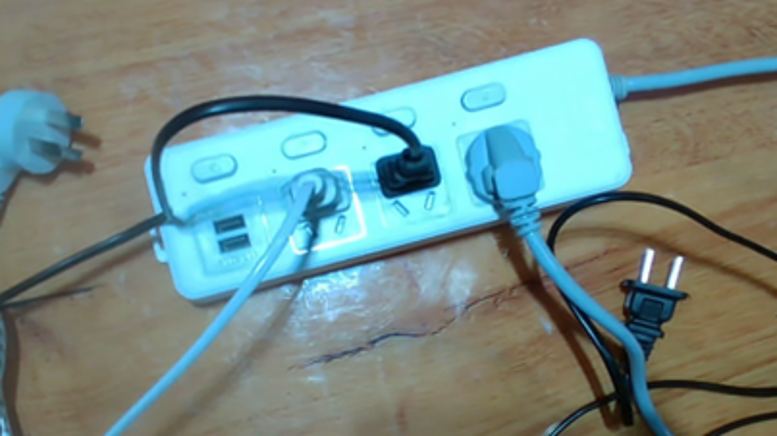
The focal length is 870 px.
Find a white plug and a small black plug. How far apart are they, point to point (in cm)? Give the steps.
White plug: pixel (26, 124), depth ≈ 39.4 cm
Small black plug: pixel (652, 298), depth ≈ 40.5 cm
Difference in the image plane ≈ 29.7 cm
Depth difference = 40.5 - 39.4 = 1.1 cm
Total distance = √(difference in the image plane² + depth difference²) = √(29.7² + 1.1²) = 29.7 cm
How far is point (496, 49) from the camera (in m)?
0.427
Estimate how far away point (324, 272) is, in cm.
42.2
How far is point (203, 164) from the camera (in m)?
0.393
